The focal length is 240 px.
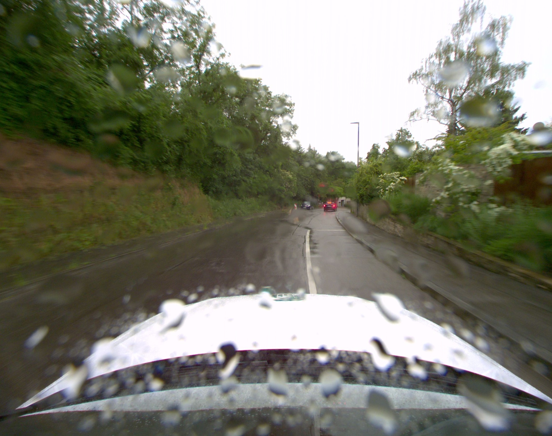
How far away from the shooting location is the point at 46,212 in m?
6.59

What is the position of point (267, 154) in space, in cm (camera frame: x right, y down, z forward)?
(-120, -933, 3483)

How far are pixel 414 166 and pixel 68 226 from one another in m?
15.7

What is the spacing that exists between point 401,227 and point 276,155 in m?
31.3

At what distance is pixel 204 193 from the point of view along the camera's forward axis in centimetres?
1929

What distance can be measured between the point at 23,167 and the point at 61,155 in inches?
56.8

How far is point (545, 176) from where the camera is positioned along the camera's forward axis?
5.47 metres

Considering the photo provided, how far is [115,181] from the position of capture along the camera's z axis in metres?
9.57

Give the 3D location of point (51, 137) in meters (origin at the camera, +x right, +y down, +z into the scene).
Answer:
(-7.02, -2.50, 7.51)

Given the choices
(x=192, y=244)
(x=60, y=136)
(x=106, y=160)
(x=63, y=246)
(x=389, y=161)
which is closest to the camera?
(x=63, y=246)

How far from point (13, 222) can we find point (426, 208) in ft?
37.2

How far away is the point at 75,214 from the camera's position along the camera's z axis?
7.33m

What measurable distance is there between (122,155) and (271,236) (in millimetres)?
6915

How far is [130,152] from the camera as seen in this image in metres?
10.3

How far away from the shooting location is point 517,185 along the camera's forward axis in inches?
248

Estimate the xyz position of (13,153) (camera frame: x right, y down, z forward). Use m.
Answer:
(-7.05, -1.74, 6.48)

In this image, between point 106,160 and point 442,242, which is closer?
point 442,242

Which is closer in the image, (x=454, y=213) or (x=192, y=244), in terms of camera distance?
(x=454, y=213)

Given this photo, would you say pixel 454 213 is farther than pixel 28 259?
Yes

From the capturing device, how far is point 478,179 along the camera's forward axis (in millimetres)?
7438

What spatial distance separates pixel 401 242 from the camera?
9.23m

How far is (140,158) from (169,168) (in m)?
2.31

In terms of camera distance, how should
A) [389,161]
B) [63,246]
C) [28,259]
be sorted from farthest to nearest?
[389,161] → [63,246] → [28,259]
